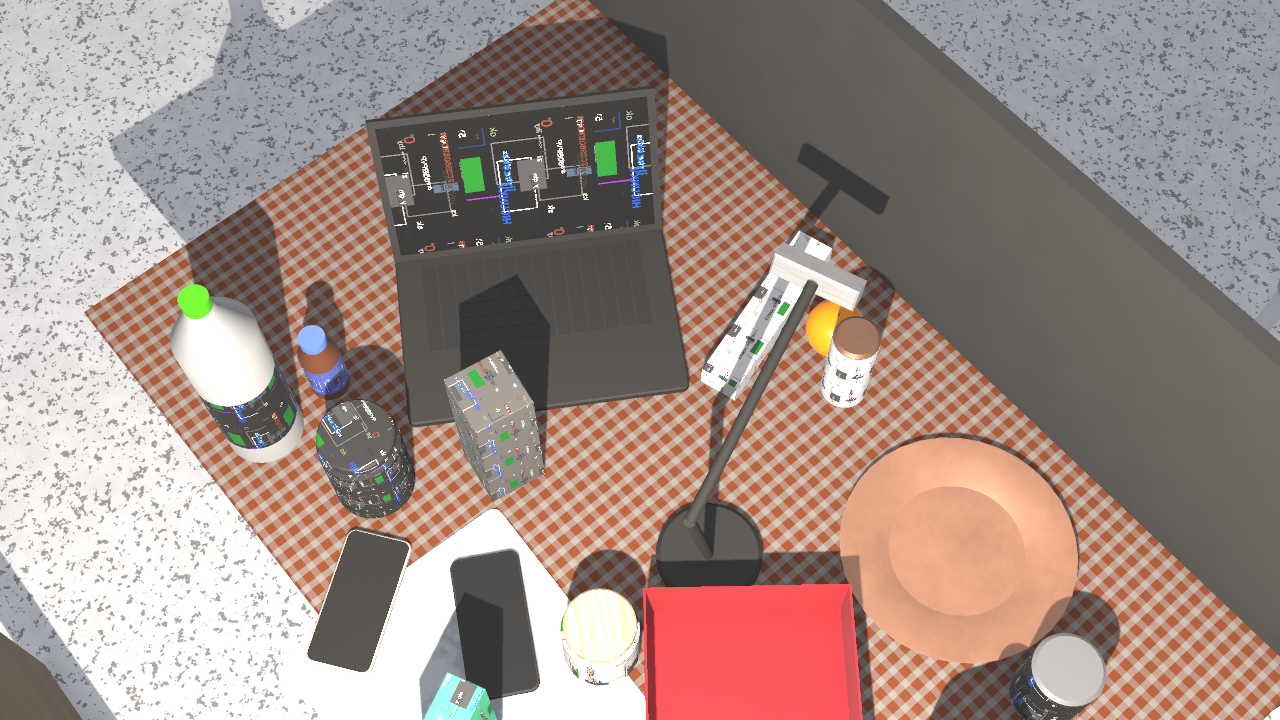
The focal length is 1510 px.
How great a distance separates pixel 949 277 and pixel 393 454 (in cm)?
64.2

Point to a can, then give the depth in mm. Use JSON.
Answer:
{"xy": [850, 361], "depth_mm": 1634}

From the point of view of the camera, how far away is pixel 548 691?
1.597m

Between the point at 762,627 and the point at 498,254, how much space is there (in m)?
0.551

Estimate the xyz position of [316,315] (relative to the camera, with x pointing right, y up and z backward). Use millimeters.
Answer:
(-386, 53, -1800)

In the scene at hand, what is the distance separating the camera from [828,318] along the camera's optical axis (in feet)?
5.664

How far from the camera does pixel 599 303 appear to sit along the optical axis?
1791mm

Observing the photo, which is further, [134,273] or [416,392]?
[134,273]

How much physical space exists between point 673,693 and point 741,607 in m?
0.117

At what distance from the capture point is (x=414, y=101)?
1936mm

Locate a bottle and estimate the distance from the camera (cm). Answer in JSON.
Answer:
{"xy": [322, 363], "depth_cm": 167.5}

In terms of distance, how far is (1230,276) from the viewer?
270.1 cm

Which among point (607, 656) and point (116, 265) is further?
point (116, 265)

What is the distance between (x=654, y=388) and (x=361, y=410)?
1.135ft

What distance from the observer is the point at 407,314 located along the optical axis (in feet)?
5.861

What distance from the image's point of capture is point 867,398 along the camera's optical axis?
1.750 meters

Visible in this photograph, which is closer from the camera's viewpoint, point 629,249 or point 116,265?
point 629,249

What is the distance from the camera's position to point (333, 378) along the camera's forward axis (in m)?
1.709

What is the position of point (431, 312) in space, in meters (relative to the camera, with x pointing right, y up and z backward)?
(-0.247, 0.056, -1.786)
